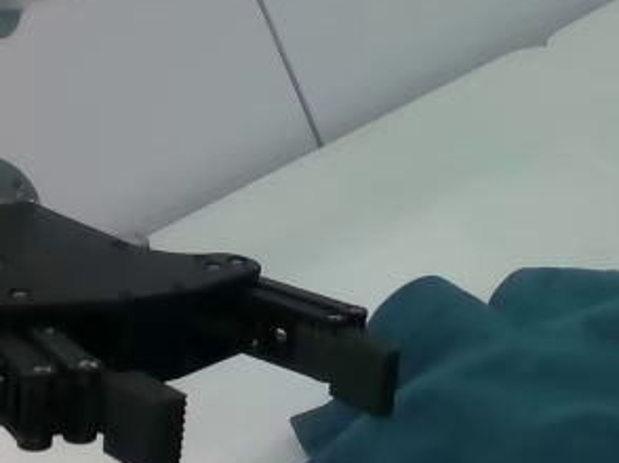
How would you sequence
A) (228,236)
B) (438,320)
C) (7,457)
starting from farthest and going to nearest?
(228,236) > (7,457) > (438,320)

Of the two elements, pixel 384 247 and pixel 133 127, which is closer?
pixel 384 247

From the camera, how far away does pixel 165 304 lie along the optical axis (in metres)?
0.371

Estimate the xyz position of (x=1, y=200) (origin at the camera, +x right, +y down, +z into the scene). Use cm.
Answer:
(-10.0, -1.0, 43.5)

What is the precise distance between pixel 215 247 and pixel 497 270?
0.254 metres

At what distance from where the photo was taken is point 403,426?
52.8 cm

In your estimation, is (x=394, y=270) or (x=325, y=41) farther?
(x=325, y=41)

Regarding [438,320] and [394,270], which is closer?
[438,320]

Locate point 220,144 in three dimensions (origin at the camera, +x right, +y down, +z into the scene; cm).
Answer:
(-6.5, -6.4, 94.1)

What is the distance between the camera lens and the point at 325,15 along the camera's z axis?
93.1 centimetres

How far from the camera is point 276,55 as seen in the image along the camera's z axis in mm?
931

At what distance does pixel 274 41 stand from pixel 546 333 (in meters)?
0.439

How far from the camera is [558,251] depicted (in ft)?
2.107

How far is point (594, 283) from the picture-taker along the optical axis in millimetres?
574

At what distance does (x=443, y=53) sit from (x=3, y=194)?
23.04 inches

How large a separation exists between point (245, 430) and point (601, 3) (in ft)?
1.768

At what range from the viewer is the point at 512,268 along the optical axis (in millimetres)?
646

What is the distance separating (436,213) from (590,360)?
0.780 ft

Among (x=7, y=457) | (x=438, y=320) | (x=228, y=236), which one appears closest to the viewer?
(x=438, y=320)

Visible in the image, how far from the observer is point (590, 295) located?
0.567 metres

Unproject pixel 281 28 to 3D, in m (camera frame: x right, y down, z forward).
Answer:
(-0.021, -0.147, 0.925)

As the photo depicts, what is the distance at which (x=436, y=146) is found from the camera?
85.1 cm

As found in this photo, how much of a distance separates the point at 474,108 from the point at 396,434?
0.404m
